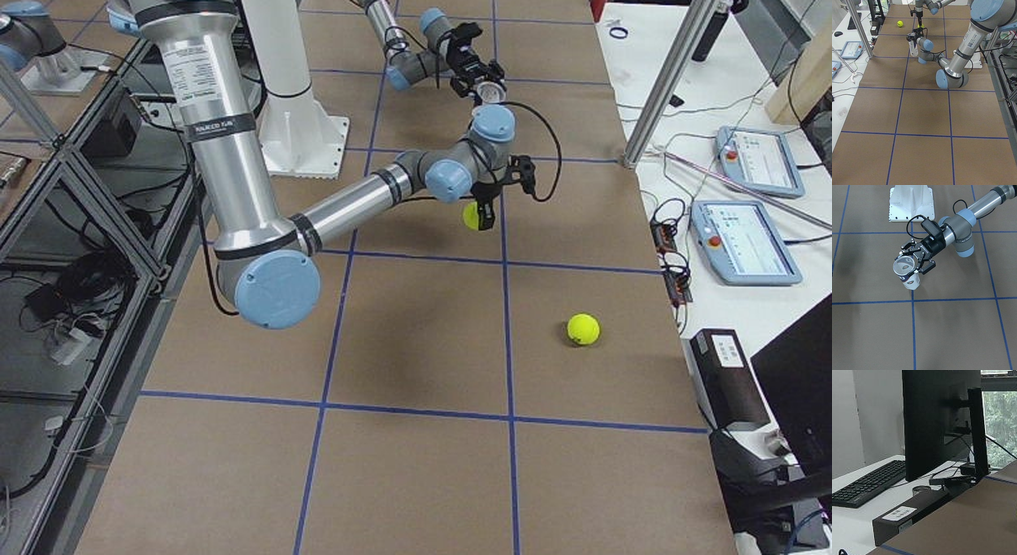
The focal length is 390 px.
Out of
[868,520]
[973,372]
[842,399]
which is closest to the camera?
[868,520]

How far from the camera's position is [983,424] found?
1132 millimetres

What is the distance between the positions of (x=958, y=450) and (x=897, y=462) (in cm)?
43.2

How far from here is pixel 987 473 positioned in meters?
1.173

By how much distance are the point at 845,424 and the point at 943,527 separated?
1.736 metres

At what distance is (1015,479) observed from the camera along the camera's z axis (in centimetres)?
101.9

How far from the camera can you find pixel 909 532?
2.589 feet

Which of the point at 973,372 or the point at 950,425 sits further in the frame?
the point at 973,372

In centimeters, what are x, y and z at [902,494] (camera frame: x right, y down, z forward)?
(-7.1, 10.4, 128.0)

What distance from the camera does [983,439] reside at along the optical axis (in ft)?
3.747

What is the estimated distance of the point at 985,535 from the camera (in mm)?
745

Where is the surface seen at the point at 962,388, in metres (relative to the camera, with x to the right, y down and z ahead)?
(0.119, -0.229, 1.196)

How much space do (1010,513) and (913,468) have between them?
0.292 m

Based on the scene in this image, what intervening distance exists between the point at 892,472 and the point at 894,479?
2.70 inches

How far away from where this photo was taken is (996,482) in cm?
101.2

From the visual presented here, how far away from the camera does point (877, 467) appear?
5.313 feet

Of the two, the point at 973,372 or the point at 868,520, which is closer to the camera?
the point at 868,520

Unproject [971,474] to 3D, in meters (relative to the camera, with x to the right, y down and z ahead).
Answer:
(0.159, 0.041, 1.299)

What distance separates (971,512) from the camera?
851 millimetres

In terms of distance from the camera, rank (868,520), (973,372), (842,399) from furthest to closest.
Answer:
(842,399)
(973,372)
(868,520)

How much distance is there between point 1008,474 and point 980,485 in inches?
4.18

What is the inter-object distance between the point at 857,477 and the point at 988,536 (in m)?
0.864
